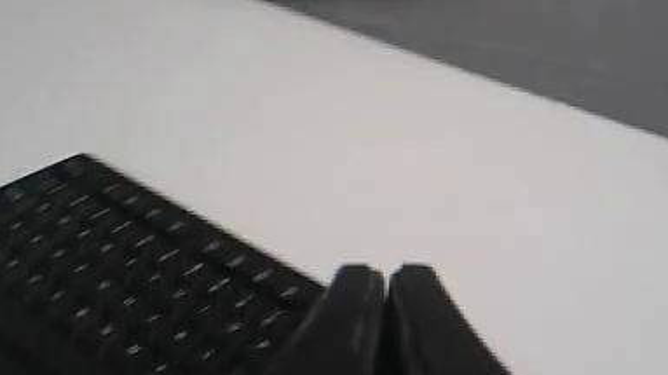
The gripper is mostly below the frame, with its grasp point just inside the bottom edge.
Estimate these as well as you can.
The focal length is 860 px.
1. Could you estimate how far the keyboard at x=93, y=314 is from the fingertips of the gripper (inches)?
12.6 inches.
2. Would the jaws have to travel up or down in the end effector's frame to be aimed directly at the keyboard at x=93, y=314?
Down.
